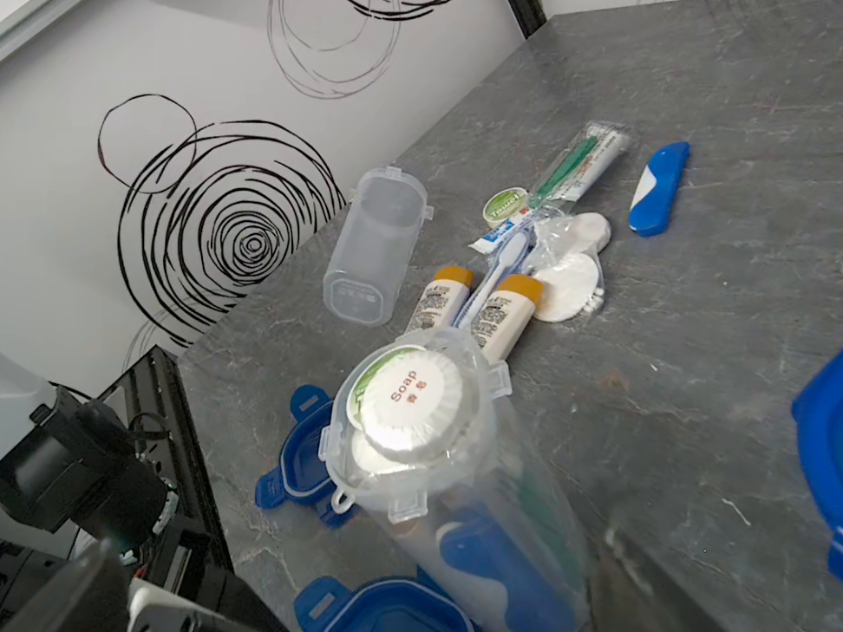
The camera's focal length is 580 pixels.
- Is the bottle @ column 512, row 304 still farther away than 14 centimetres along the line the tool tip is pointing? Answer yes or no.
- Yes.
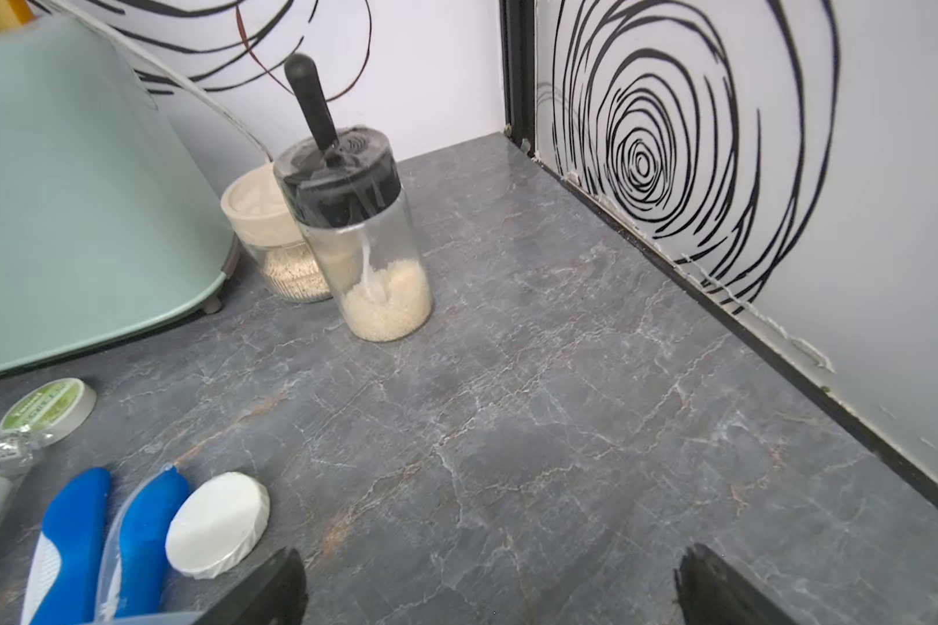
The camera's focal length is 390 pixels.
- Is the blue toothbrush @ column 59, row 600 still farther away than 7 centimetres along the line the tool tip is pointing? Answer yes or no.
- No.
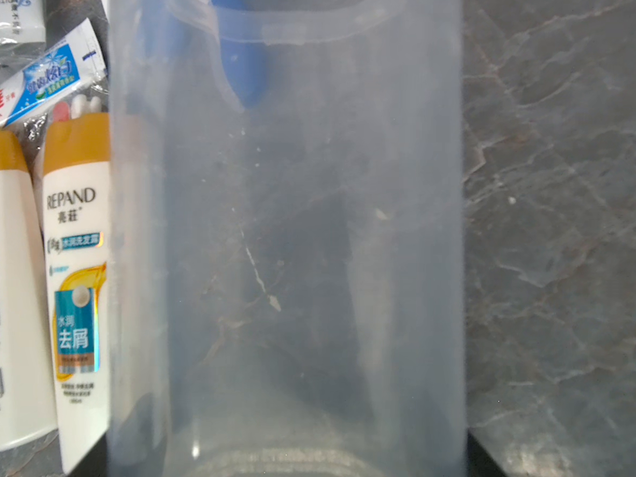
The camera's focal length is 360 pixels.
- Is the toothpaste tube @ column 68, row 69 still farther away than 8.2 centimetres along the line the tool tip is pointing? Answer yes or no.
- Yes.
